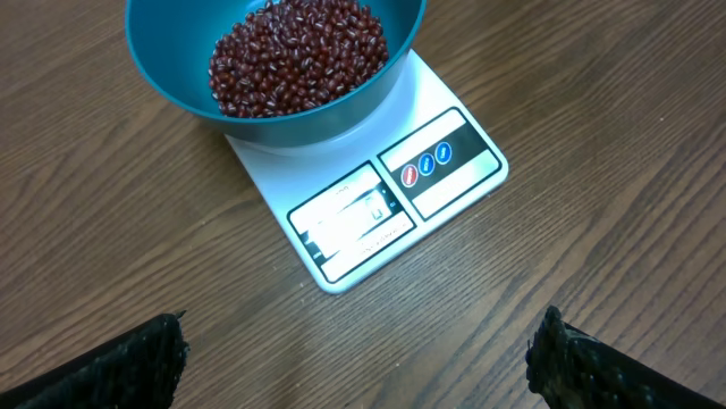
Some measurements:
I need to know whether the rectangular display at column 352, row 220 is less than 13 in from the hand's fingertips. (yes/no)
Yes

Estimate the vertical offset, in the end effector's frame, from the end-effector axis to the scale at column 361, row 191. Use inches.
Down: 1 in

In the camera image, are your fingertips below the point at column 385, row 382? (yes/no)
No

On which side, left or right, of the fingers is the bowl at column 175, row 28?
Left

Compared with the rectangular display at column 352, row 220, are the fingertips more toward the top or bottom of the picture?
Bottom

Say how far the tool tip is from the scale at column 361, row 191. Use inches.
Roughly 6 in

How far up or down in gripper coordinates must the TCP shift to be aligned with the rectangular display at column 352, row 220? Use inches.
Down: 2 in

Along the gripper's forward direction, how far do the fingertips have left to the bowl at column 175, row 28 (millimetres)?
Roughly 189 mm

